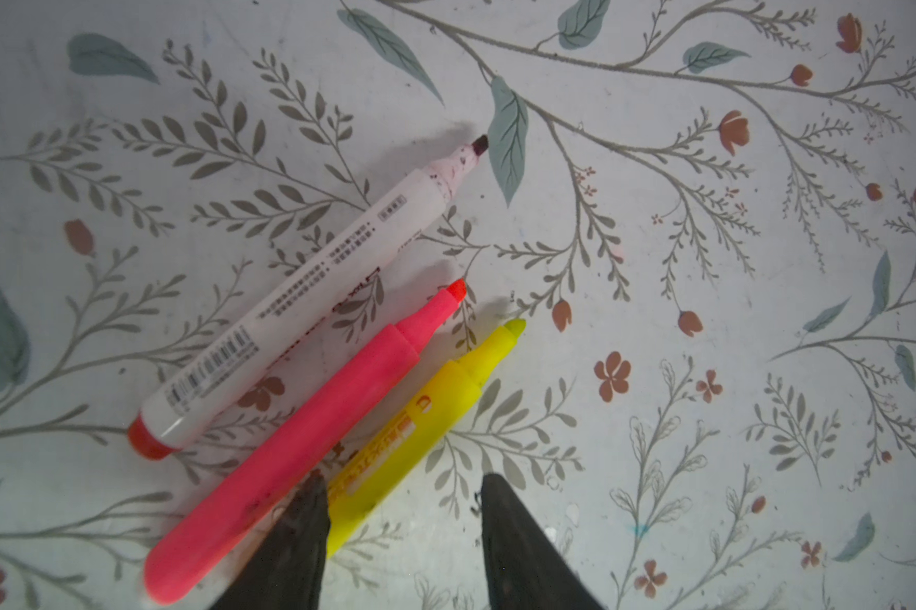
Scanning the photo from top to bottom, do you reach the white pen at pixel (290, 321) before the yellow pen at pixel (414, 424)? yes
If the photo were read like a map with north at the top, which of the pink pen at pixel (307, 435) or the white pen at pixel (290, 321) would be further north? the white pen
